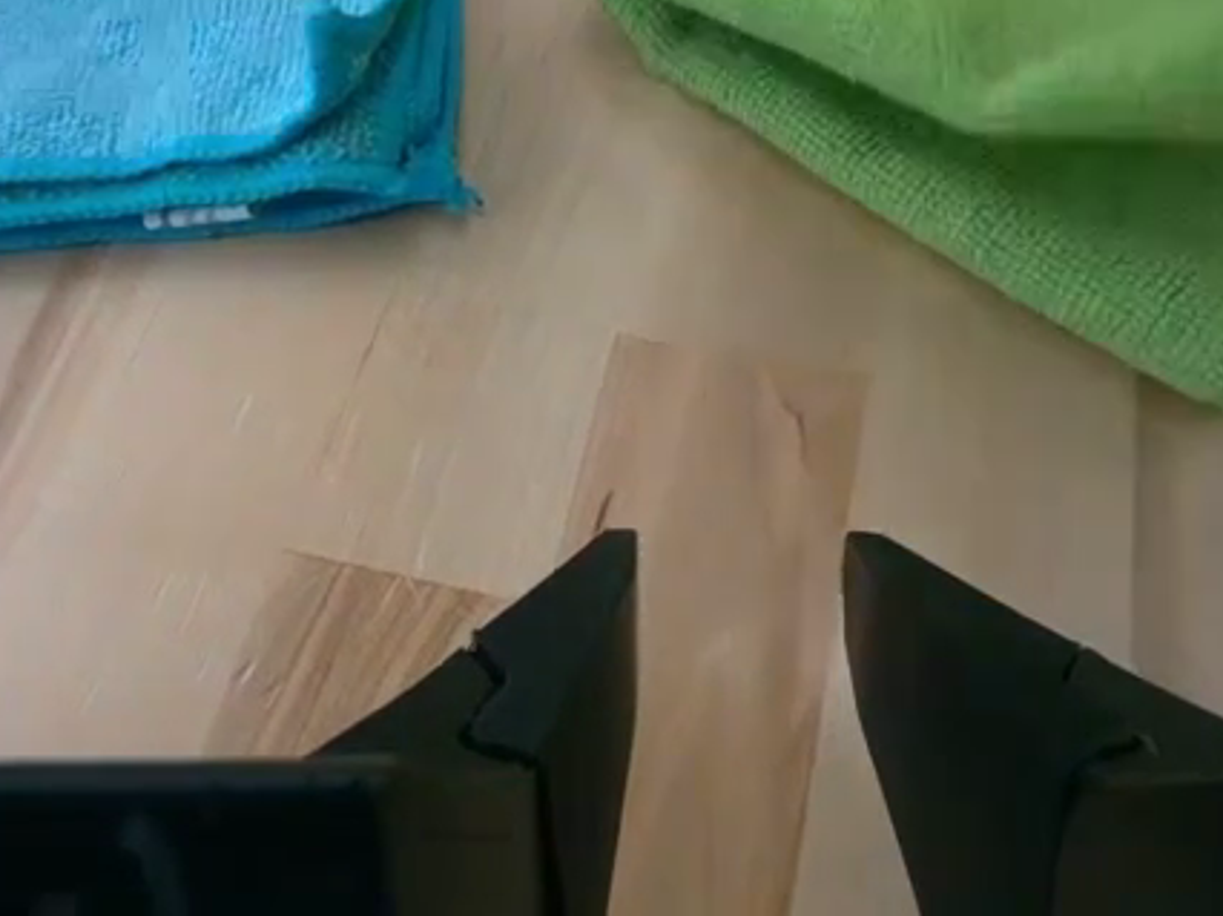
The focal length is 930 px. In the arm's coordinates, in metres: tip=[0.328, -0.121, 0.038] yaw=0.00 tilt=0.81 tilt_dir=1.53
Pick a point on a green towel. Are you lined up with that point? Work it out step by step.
Green towel: at (1149, 84)
Going straight down, the gripper lands at: (713, 639)
Error right in the image ≈ 0.054 m
Error up in the image ≈ 0.061 m
Image right, in the arm's axes = (cos(yaw), sin(yaw)) = (cos(0.00), sin(0.00)) = (1.000, 0.000)
Image up, in the arm's axes = (-sin(yaw), cos(yaw)) = (0.000, 1.000)
Move = error right · image right + error up · image up = 0.054 · (1.000, 0.000) + 0.061 · (0.000, 1.000) = (0.054, 0.061) m
New position = tip + move = (0.328, -0.121) + (0.054, 0.061) = (0.382, -0.060) m
Length of the move = √(0.054² + 0.061²) = 0.081 m
Lined up (within 0.02 m)? 0.081 ≥ 0.02, so no
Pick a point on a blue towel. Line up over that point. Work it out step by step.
Blue towel: at (58, 64)
Going straight down, the gripper lands at: (713, 639)
Error right in the image ≈ -0.122 m
Error up in the image ≈ 0.104 m
Image right, in the arm's axes = (cos(yaw), sin(yaw)) = (cos(0.00), sin(0.00)) = (1.000, 0.000)
Image up, in the arm's axes = (-sin(yaw), cos(yaw)) = (0.000, 1.000)
Move = error right · image right + error up · image up = -0.122 · (1.000, 0.000) + 0.104 · (0.000, 1.000) = (-0.122, 0.104) m
New position = tip + move = (0.328, -0.121) + (-0.122, 0.104) = (0.206, -0.017) m
Length of the move = √((-0.122)² + 0.104²) = 0.160 m
Lined up already (within 0.02 m)? 0.160 ≥ 0.02, so no
